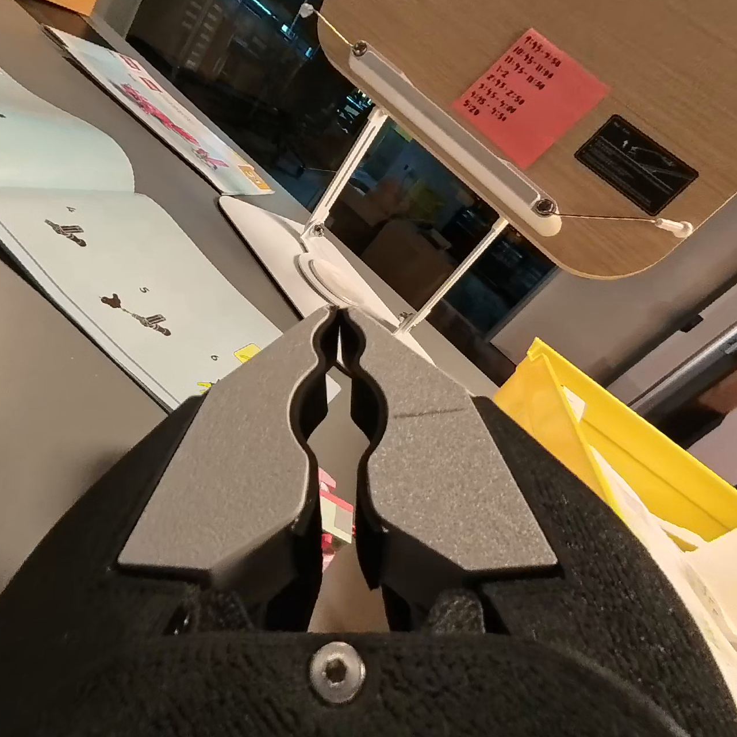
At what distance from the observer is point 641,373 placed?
3.779m

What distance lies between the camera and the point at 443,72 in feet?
1.162

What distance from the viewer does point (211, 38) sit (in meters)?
3.350

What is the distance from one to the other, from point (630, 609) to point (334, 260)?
1.459ft

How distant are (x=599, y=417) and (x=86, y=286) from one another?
33.0cm

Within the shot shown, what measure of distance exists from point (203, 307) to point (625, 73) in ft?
1.088

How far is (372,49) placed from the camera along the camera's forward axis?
34.4cm

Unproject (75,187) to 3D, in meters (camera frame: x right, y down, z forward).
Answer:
(-0.175, -0.109, 0.261)

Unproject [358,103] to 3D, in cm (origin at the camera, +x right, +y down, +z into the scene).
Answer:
(-10.9, -258.9, 440.8)

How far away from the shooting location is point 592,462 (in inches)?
7.44

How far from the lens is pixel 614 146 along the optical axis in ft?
1.077

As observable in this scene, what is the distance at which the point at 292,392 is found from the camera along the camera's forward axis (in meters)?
0.096

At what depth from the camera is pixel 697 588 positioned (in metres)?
0.242

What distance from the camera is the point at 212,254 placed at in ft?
1.052

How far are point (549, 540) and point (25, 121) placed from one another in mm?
324

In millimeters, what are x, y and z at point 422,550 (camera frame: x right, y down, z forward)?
(8, 26, 69)
